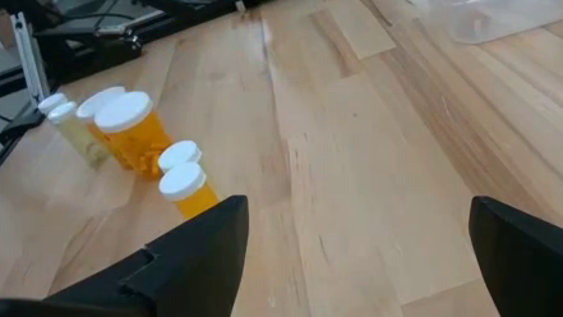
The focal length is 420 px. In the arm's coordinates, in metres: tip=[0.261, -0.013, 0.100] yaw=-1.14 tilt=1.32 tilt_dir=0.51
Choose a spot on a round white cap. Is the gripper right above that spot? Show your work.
Round white cap: at (184, 178)
Going straight down, the gripper lands: below the picture
Error right in the picture ≈ -0.112 m
Error up in the picture ≈ 0.105 m
Picture right, in the arm's axes = (cos(yaw), sin(yaw)) = (cos(-1.14), sin(-1.14)) = (0.418, -0.909)
Picture up, in the arm's axes = (-sin(yaw), cos(yaw)) = (0.909, 0.418)
Move = error right * picture right + error up * picture up = -0.112 * (0.418, -0.909) + 0.105 * (0.909, 0.418) = (0.049, 0.146) m
Goal = tip + move = (0.261, -0.013) + (0.049, 0.146) = (0.310, 0.133) m
Length of the move = sqrt(0.049^2 + 0.146^2) = 0.154 m
Lined up (within 0.02 m)? 0.154 >= 0.02, so no
